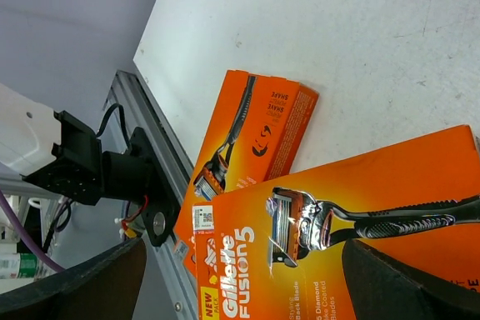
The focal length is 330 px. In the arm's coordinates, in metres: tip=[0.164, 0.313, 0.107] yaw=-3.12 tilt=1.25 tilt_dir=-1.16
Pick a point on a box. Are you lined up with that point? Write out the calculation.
Box: pixel (411, 197)
Where the gripper would land if lowered straight down: (328, 246)
Offset right in the picture ≈ 0.047 m
Offset up in the picture ≈ 0.022 m
Picture right, in the arm's axes = (cos(yaw), sin(yaw)) = (cos(-3.12), sin(-3.12)) = (-1.000, -0.022)
Picture up, in the arm's axes = (-sin(yaw), cos(yaw)) = (0.022, -1.000)
Move = offset right × picture right + offset up × picture up = 0.047 × (-1.000, -0.022) + 0.022 × (0.022, -1.000) = (-0.047, -0.023) m
Target = tip + move = (0.164, 0.313) + (-0.047, -0.023) = (0.117, 0.290) m
Distance to move = √((-0.047)² + (-0.023)²) = 0.052 m
Lined up (within 0.02 m)? 0.052 ≥ 0.02, so no
